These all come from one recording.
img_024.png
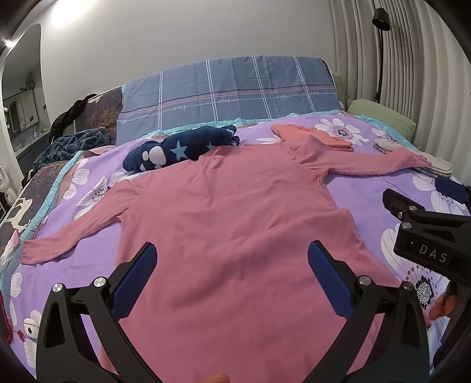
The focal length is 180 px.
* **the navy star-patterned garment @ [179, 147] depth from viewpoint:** 48.5cm
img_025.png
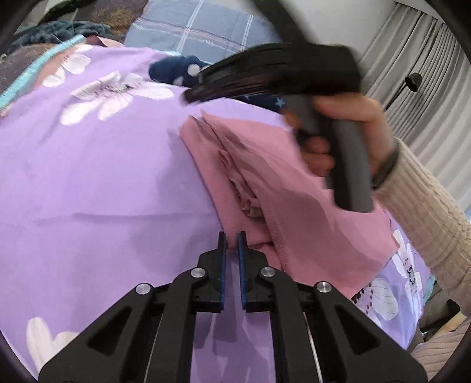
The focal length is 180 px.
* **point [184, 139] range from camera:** 18.9cm
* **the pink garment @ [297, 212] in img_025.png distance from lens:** 16.9cm
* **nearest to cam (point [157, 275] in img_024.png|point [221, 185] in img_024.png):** point [157, 275] in img_024.png
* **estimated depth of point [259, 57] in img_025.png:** 7.7cm
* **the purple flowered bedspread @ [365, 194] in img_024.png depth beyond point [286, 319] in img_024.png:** 12.7cm
